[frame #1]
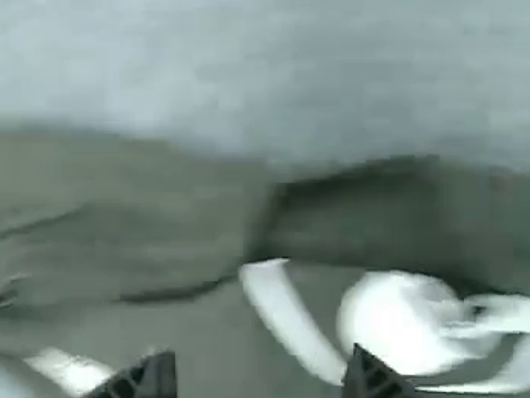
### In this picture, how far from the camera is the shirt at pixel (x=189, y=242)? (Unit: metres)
0.271

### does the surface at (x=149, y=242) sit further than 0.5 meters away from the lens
Nope.

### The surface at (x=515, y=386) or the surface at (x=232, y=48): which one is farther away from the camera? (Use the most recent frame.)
surface at (x=232, y=48)

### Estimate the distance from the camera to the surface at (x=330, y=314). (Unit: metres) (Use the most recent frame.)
0.254

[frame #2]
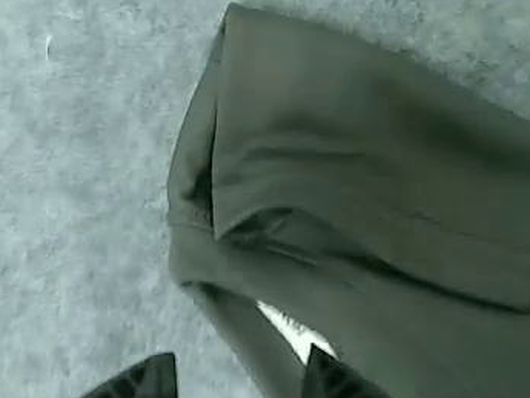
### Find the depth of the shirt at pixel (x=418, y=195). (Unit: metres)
0.215

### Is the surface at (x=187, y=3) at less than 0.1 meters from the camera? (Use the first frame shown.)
Nope.

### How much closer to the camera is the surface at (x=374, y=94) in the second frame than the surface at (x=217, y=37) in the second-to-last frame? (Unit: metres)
0.069

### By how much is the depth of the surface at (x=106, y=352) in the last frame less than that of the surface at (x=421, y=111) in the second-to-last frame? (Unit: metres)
0.053

